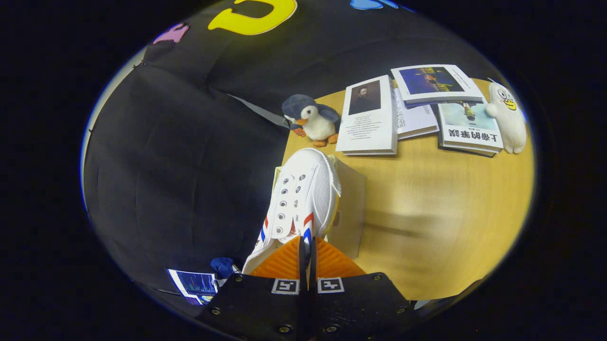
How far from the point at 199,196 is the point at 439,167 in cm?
107.6

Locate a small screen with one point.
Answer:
(197, 283)

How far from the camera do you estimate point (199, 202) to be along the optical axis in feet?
2.442

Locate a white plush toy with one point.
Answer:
(507, 118)

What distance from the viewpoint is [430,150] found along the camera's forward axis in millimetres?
302

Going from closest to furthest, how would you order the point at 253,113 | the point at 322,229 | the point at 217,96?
the point at 322,229 → the point at 217,96 → the point at 253,113

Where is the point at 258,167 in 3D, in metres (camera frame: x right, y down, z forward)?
(-0.345, -0.070, 1.042)

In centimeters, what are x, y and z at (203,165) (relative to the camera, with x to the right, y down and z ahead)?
(-61.2, -7.8, 76.7)

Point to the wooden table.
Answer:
(441, 213)

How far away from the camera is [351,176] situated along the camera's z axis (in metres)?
0.333

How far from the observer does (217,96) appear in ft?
2.445

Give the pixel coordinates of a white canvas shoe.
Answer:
[303, 189]

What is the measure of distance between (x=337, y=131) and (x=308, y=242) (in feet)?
1.563

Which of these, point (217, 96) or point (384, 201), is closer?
point (384, 201)

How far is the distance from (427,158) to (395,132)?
0.377 ft

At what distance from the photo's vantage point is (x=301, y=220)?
14.0cm

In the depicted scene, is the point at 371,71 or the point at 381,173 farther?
the point at 371,71

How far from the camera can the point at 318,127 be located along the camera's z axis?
0.462 m

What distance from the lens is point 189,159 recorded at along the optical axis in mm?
696

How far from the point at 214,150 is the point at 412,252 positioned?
105.3 cm

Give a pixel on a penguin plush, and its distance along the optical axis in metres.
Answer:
(310, 121), 0.431 metres

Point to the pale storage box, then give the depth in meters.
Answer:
(350, 208), 0.316 meters

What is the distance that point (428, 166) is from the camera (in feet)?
0.982
